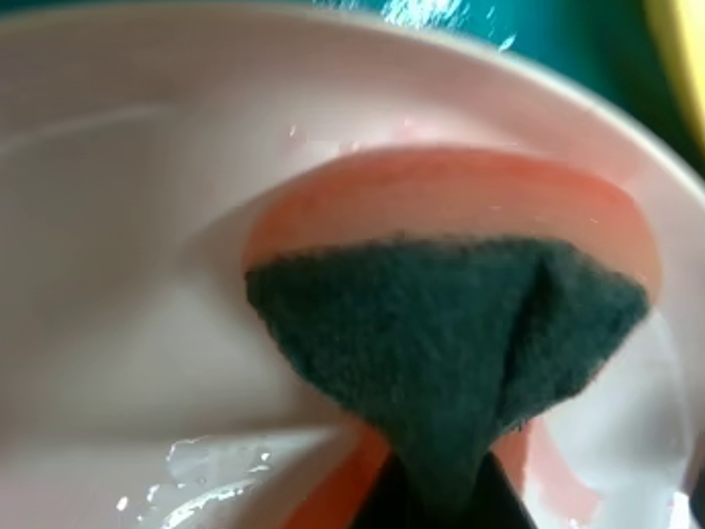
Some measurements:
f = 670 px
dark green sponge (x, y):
(438,340)
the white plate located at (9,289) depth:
10 cm
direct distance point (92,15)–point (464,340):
6 cm
